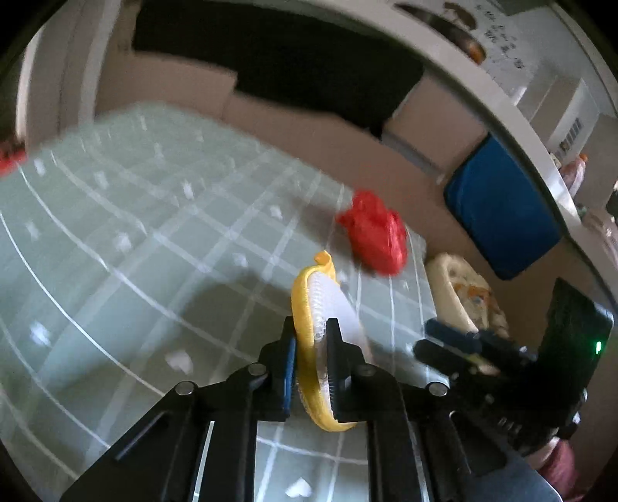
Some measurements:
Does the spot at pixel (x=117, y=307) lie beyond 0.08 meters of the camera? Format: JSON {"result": true}
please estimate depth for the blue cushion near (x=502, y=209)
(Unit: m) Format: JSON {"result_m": 0.369}
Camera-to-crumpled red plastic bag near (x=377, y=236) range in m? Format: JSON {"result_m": 0.251}
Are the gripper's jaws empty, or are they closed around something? They are closed around a white item with a yellow edge.
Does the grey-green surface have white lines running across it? Yes, white lines cross each other all over it.
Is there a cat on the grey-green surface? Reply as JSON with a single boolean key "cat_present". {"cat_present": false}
